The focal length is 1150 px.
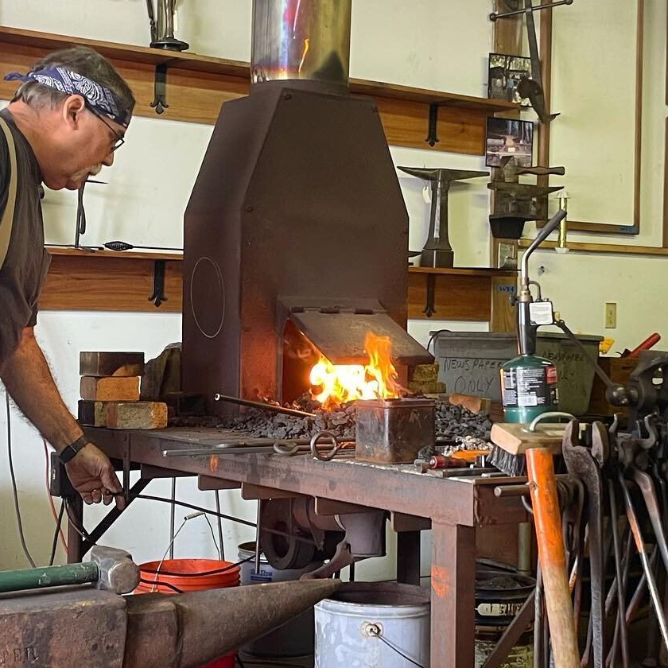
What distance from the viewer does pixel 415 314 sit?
5039mm

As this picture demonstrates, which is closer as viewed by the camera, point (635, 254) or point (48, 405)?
point (48, 405)

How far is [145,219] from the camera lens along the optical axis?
4.38m

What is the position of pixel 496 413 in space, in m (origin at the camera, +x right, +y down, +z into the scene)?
(0.41, 0.20, 2.90)

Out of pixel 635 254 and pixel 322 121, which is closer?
pixel 322 121

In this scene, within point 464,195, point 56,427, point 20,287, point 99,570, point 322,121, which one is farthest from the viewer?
point 464,195

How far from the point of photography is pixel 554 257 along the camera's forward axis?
5.41 m

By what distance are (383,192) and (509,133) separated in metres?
2.13

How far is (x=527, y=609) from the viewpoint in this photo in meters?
1.95

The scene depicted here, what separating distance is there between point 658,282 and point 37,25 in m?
3.25

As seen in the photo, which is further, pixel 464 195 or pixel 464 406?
pixel 464 195

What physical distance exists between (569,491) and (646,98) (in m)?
4.35

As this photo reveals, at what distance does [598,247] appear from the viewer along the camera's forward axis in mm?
5530

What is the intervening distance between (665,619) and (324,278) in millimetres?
1616

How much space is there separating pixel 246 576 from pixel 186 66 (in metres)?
1.96

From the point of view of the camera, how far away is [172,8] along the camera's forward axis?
4.35m

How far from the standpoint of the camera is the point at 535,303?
242 cm

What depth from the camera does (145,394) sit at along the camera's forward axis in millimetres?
3270

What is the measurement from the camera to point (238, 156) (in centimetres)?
315

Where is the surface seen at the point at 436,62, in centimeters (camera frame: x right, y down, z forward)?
(46, -120, 512)

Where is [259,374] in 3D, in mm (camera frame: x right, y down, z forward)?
(-193, 104, 2978)

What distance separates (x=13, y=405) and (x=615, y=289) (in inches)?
117

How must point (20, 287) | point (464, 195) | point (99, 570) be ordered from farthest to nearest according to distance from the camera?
point (464, 195), point (20, 287), point (99, 570)
